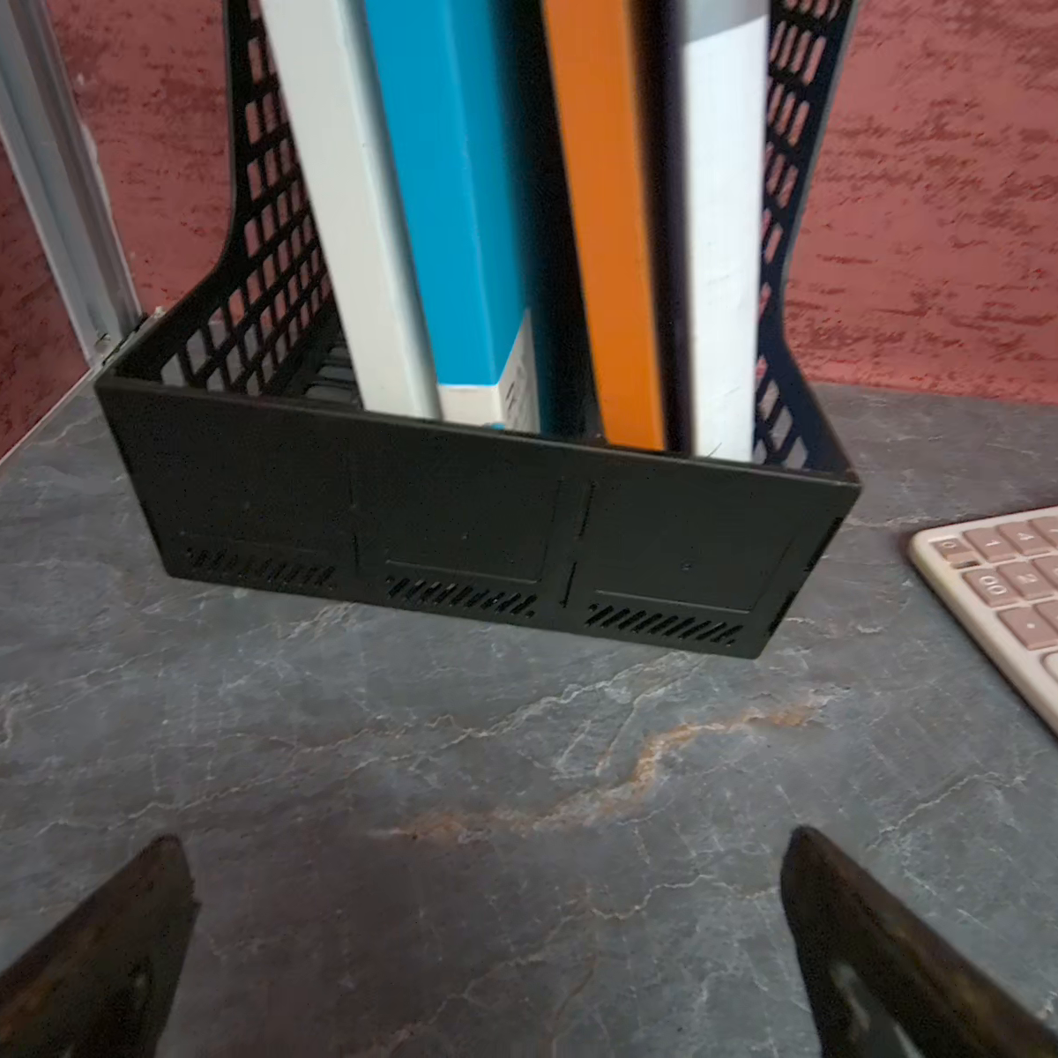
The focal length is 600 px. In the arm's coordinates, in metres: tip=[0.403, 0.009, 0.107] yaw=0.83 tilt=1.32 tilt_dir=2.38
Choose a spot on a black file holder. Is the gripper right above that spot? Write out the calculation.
Black file holder: pixel (471, 522)
Where the gripper would land: (457, 1015)
Gap right in the picture ≈ -0.002 m
Gap up in the picture ≈ 0.124 m
Picture right, in the arm's axes = (cos(yaw), sin(yaw)) = (cos(0.83), sin(0.83)) = (0.675, 0.738)
Picture up, in the arm's axes = (-sin(yaw), cos(yaw)) = (-0.738, 0.675)
Move = gap right · picture right + gap up · picture up = -0.002 · (0.675, 0.738) + 0.124 · (-0.738, 0.675) = (-0.093, 0.082) m
New position = tip + move = (0.403, 0.009) + (-0.093, 0.082) = (0.310, 0.091) m
Distance to move = √((-0.093)² + 0.082²) = 0.124 m
Lined up (within 0.02 m)? 0.124 ≥ 0.02, so no
